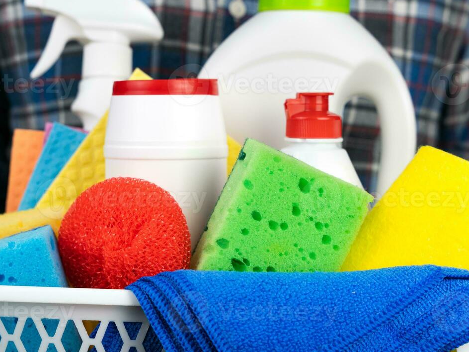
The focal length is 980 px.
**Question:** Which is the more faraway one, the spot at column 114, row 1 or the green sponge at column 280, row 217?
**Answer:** The spot at column 114, row 1

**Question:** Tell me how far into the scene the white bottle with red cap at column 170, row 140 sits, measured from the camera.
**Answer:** Approx. 61.0 centimetres

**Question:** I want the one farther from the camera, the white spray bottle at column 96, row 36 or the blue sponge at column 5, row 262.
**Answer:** The white spray bottle

